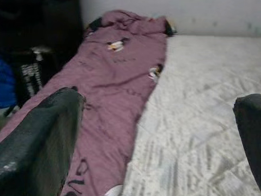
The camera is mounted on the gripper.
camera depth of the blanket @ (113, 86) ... 81.0 centimetres
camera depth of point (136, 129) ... 66.1 centimetres
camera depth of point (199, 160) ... 55.2 centimetres
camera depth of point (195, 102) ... 75.4 centimetres
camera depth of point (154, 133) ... 64.7 centimetres
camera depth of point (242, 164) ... 53.2 centimetres
